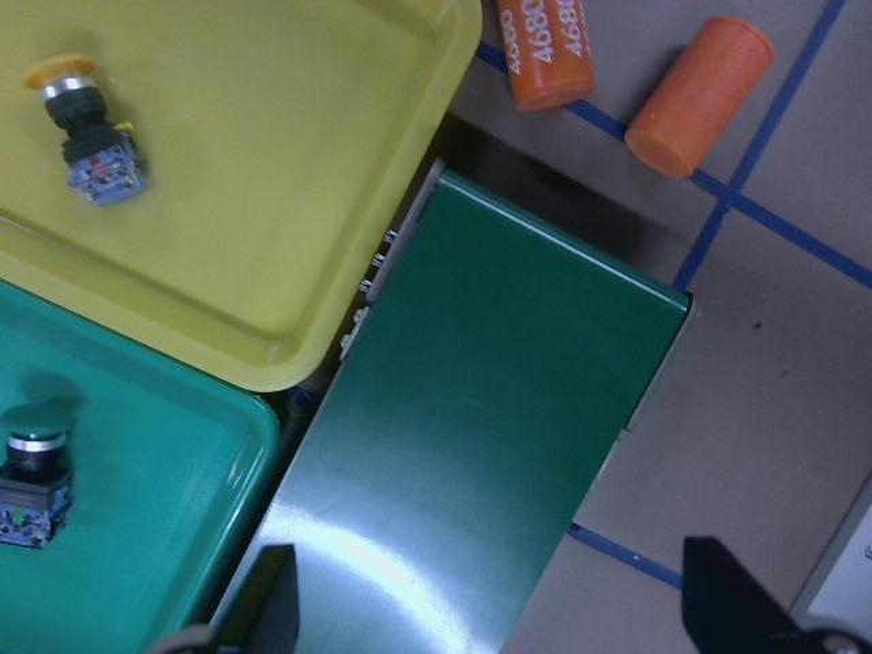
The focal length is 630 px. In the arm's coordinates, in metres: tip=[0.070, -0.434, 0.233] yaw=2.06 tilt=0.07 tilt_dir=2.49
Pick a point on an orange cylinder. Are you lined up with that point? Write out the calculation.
Orange cylinder: at (713, 75)
Where the gripper would land: (442, 411)
Error right in the image ≈ 0.155 m
Error up in the image ≈ 0.178 m
Image right, in the arm's axes = (cos(yaw), sin(yaw)) = (cos(2.06), sin(2.06)) = (-0.470, 0.883)
Image up, in the arm's axes = (-sin(yaw), cos(yaw)) = (-0.883, -0.470)
Move = error right * image right + error up * image up = 0.155 * (-0.470, 0.883) + 0.178 * (-0.883, -0.470) = (-0.230, 0.053) m
Goal = tip + move = (0.070, -0.434) + (-0.230, 0.053) = (-0.160, -0.381) m
Distance to move = sqrt((-0.230)^2 + 0.053^2) = 0.236 m
Lined up (within 0.02 m)? 0.236 >= 0.02, so no
